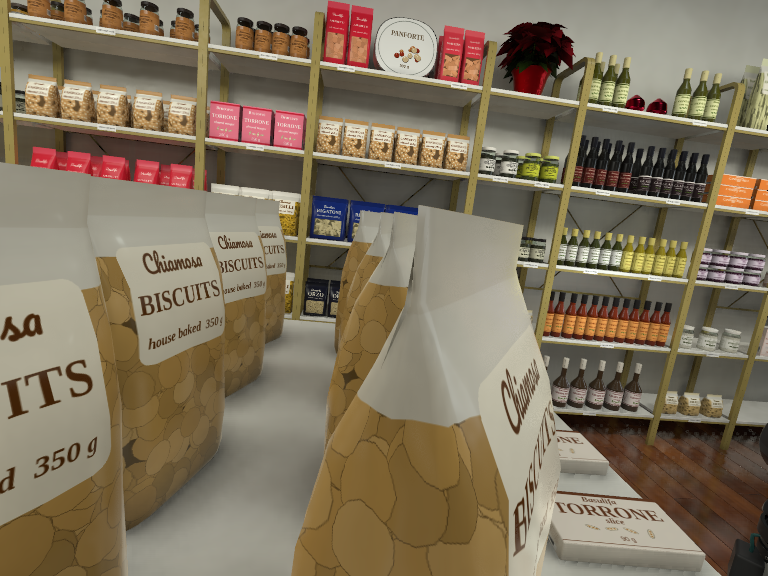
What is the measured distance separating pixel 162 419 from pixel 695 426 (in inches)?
127.61

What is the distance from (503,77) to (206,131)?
155.9 cm

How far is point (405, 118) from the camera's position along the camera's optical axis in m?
2.142

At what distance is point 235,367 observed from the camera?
484mm

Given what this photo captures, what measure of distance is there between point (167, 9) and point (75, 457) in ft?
8.132

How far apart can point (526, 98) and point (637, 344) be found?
141.4 centimetres

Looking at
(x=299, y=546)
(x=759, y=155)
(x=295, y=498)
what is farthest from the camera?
(x=759, y=155)

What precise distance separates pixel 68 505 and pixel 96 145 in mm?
2451

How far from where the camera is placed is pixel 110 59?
197.0cm

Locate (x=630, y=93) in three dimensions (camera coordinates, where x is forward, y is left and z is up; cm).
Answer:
(222.1, -137.2, 108.3)

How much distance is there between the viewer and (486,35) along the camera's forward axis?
2.099m

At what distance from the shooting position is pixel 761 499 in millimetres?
1864

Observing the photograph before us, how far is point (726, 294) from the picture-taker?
8.227 ft

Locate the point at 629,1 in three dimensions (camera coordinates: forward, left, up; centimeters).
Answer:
(212.9, -131.0, 152.9)

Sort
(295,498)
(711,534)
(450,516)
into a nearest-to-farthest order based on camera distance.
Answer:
1. (450,516)
2. (295,498)
3. (711,534)

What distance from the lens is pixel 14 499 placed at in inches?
5.43

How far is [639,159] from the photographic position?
2.047 meters

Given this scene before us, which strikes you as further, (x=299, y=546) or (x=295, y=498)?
(x=295, y=498)

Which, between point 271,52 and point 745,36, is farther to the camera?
point 745,36

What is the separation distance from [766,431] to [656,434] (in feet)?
8.169

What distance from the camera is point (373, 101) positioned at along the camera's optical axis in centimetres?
211.2

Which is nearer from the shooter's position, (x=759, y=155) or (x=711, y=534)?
(x=711, y=534)

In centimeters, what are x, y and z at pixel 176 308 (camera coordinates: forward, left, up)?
(29.4, 15.3, -1.5)
